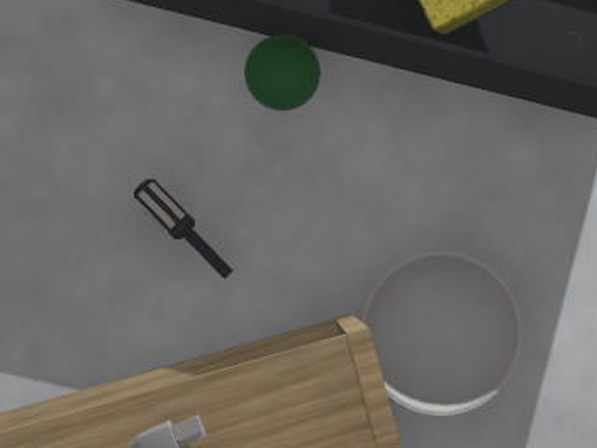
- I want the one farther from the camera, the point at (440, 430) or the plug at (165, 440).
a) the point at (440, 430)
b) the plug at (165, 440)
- a
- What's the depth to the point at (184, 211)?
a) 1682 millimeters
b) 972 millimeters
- b
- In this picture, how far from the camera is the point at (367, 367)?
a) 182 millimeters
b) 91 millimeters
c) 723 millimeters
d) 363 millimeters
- c
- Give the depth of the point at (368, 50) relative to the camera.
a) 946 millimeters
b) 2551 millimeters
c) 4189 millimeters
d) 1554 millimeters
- a
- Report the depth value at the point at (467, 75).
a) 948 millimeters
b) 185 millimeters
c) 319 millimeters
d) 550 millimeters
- a
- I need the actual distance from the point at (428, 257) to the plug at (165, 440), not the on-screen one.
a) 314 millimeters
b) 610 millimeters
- a
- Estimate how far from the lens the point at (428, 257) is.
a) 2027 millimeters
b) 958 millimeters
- b
